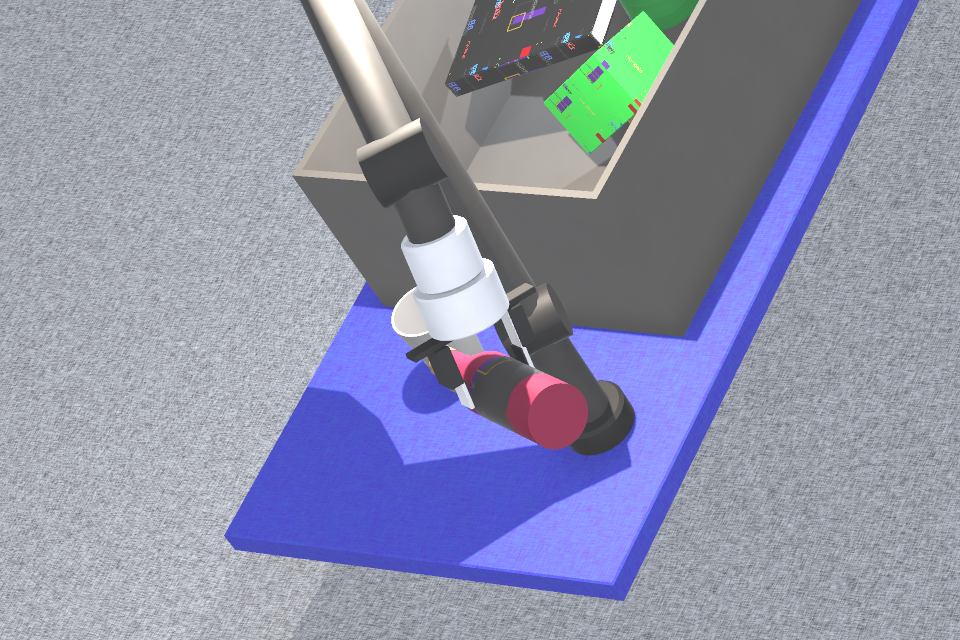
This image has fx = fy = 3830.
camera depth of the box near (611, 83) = 4.0 m
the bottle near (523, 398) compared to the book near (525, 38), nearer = the bottle
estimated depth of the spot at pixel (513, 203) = 3.9 m
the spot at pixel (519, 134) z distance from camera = 4.3 m
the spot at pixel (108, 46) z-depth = 6.4 m
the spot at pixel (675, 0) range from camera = 4.3 m
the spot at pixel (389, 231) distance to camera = 4.1 m
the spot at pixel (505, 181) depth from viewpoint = 4.3 m
